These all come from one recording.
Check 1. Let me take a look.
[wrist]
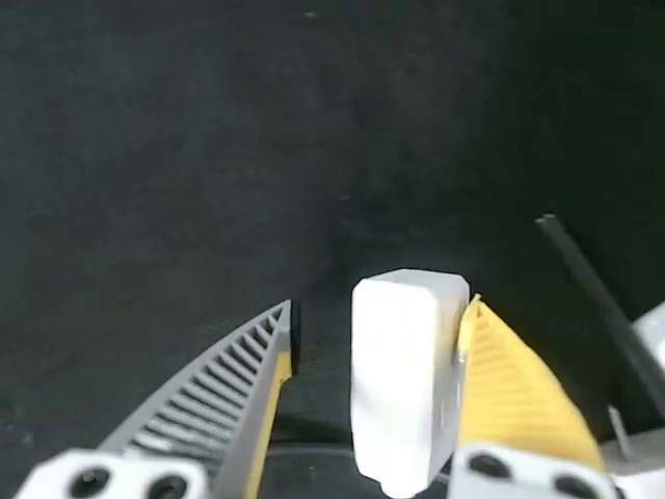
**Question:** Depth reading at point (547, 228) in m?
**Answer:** 0.126 meters

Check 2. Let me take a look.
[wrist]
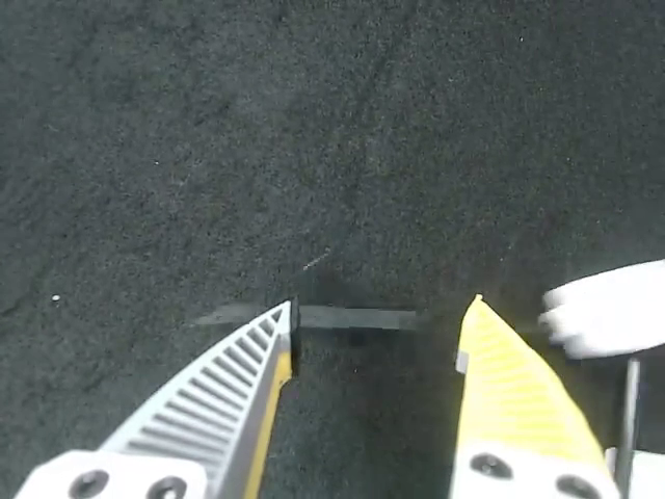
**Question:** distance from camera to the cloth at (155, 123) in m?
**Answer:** 0.197 meters

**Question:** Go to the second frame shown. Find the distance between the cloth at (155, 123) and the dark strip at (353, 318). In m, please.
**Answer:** 0.114 meters

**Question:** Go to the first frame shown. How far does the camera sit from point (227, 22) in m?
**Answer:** 0.139 meters

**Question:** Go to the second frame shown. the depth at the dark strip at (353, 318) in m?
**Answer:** 0.183 meters

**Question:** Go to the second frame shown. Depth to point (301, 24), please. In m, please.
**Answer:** 0.216 meters

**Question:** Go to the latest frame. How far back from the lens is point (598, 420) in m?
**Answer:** 0.182 meters

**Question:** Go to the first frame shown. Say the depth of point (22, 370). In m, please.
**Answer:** 0.161 meters

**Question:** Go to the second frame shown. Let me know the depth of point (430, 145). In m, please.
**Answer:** 0.206 meters

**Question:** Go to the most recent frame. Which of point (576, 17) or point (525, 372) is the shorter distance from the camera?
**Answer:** point (525, 372)

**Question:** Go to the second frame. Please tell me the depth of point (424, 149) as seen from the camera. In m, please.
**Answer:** 0.205 meters

